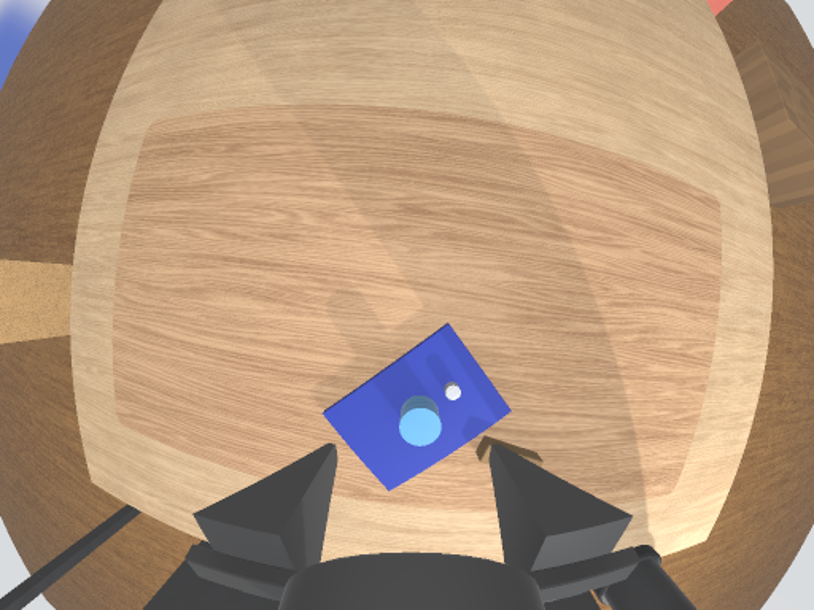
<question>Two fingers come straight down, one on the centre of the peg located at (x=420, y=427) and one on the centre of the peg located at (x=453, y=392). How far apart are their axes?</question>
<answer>Roughly 0.03 meters</answer>
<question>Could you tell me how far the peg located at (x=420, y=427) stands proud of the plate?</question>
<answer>Roughly 0.03 meters</answer>
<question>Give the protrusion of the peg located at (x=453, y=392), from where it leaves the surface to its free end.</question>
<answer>Roughly 0.01 meters</answer>
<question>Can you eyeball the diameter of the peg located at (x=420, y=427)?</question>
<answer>Roughly 0.03 meters</answer>
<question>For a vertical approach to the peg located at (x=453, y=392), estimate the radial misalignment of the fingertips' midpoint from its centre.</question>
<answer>Roughly 0.03 meters</answer>
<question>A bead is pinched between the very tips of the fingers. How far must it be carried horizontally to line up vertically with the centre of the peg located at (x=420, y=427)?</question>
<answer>Roughly 0.03 meters</answer>
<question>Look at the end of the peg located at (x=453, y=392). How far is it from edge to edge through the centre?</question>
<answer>Roughly 0.01 meters</answer>
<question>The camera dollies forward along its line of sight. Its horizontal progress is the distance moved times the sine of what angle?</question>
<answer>Roughly 2 deg</answer>
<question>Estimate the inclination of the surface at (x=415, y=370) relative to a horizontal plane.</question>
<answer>Roughly 0 deg</answer>
